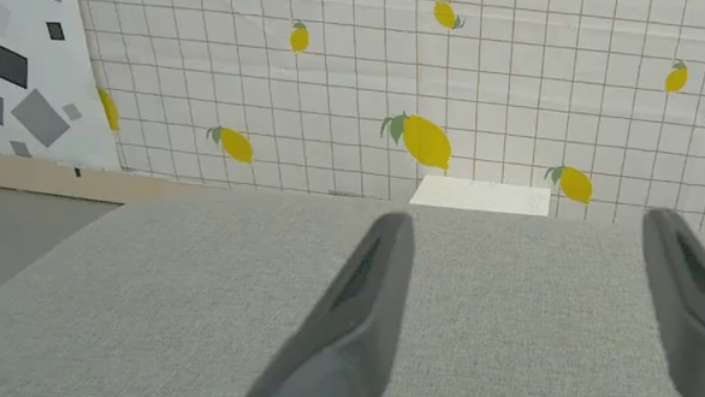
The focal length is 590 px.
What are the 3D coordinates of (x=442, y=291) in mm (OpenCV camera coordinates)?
(54, 56, 357)

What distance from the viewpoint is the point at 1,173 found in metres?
1.300

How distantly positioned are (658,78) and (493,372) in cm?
68.4

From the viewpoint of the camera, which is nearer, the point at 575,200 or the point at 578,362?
the point at 578,362

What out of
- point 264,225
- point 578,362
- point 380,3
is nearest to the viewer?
point 578,362

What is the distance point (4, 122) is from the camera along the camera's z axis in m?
1.232

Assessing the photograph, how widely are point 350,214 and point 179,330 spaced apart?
0.522 ft

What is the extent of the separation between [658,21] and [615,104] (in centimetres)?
13.7

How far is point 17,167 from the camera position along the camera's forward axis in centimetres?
127.7

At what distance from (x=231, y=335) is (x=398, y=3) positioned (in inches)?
26.01

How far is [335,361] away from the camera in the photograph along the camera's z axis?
79mm

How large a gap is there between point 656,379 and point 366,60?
2.446 feet

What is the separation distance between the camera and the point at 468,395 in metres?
0.282

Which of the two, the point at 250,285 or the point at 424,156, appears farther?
the point at 424,156

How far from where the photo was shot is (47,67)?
1137 millimetres

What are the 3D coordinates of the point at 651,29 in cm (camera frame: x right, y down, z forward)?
(42.2, -24.7, 76.9)

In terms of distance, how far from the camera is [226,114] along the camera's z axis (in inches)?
42.12

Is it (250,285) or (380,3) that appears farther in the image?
(380,3)

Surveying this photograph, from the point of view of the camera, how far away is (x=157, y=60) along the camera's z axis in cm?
106.1

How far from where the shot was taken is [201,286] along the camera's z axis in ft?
1.286

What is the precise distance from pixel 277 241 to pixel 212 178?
0.740 m

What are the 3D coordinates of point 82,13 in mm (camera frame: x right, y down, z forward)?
(-421, -298, 1062)

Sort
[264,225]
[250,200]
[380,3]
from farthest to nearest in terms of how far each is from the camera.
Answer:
[380,3], [250,200], [264,225]
